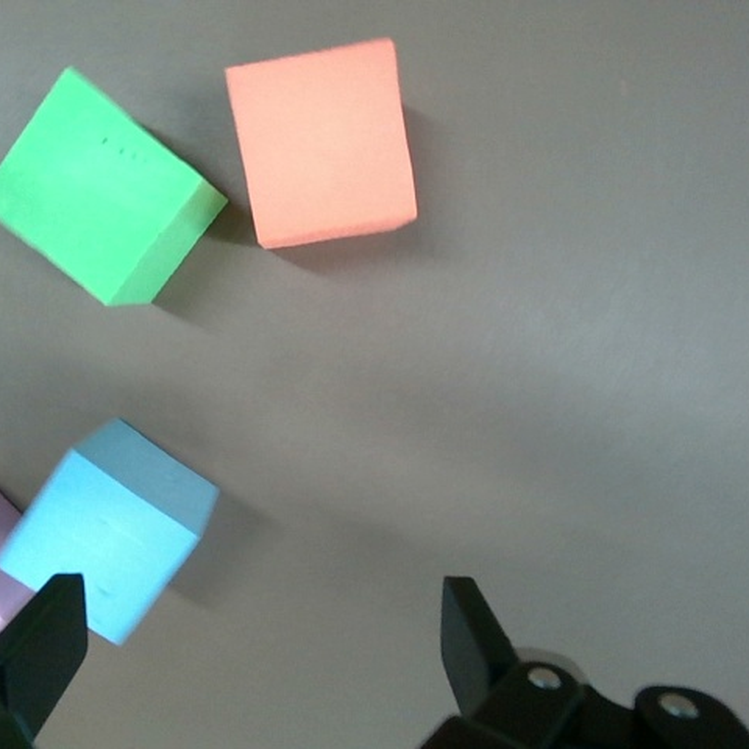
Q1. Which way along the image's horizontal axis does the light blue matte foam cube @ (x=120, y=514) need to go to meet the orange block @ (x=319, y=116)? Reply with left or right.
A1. right

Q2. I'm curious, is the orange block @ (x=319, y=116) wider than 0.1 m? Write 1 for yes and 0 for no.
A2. 0

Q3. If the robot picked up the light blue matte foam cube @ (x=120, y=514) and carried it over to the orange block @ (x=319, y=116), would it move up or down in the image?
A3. up

